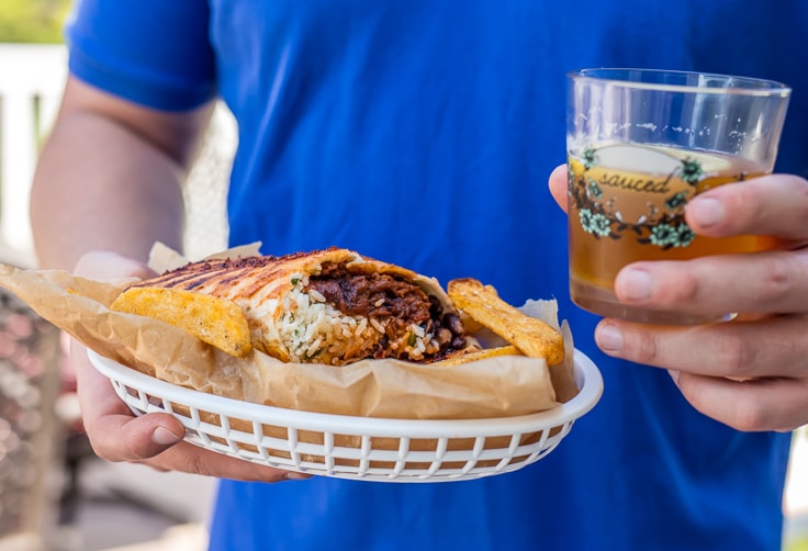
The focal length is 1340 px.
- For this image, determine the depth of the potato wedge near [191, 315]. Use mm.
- Its depth is about 600 mm.
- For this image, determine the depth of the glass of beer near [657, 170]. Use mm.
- Its depth is about 517 mm.
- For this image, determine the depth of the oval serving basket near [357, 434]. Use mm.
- Its depth is about 546 mm.
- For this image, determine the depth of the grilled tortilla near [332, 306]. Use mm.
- Its depth is about 626 mm.
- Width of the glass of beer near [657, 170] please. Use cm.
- About 9.5 cm.
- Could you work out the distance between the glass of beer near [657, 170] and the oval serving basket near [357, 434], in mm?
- My estimate is 159 mm.
